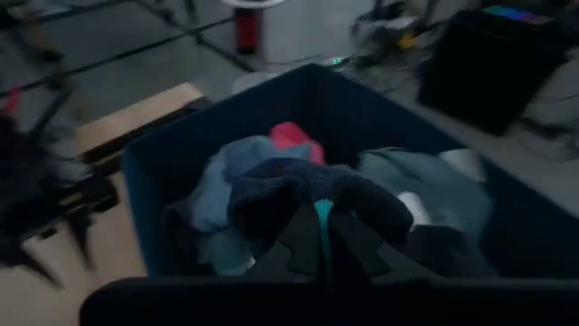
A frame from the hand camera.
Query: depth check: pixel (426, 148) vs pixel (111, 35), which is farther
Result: Pixel (111, 35)
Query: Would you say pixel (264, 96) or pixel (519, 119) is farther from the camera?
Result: Pixel (519, 119)
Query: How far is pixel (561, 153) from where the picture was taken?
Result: 1.88 metres
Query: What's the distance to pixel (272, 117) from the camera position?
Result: 0.39 metres
